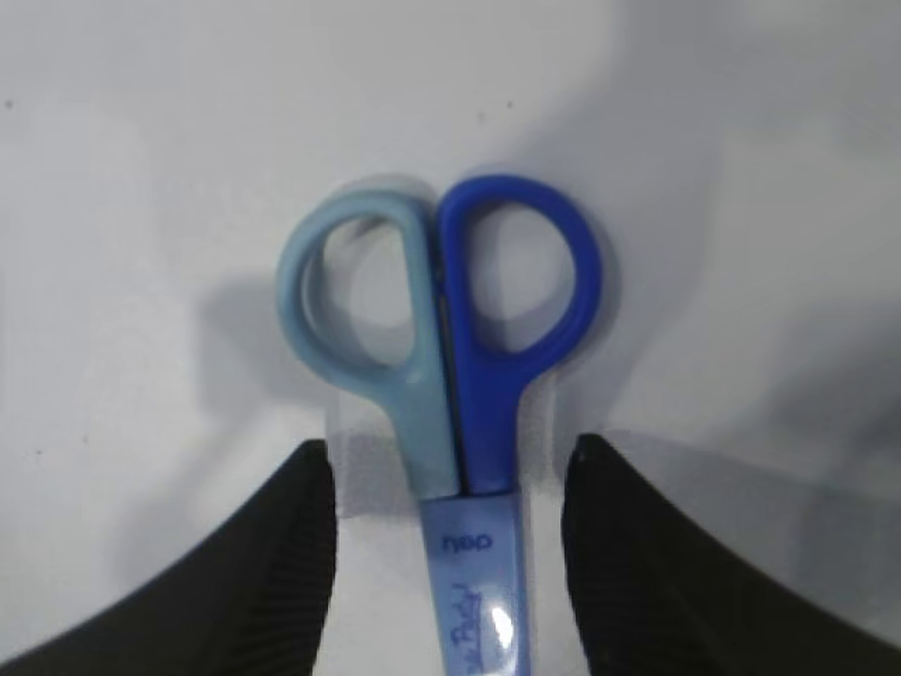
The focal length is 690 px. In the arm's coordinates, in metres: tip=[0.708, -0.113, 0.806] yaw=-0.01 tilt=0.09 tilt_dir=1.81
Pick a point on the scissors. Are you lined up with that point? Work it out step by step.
Scissors: pixel (472, 424)
Spot straight below the gripper: (446, 456)
Gap right in the image ≈ 0.004 m
Gap up in the image ≈ 0.007 m
Image right, in the arm's axes = (cos(yaw), sin(yaw)) = (cos(-0.01), sin(-0.01)) = (1.000, -0.010)
Image up, in the arm's axes = (-sin(yaw), cos(yaw)) = (0.010, 1.000)
Move = gap right · image right + gap up · image up = 0.004 · (1.000, -0.010) + 0.007 · (0.010, 1.000) = (0.004, 0.007) m
Target = tip + move = (0.708, -0.113) + (0.004, 0.007) = (0.712, -0.106) m
Length of the move = √(0.004² + 0.007²) = 0.008 m
Lined up (within 0.02 m)? 0.008 < 0.02, so yes
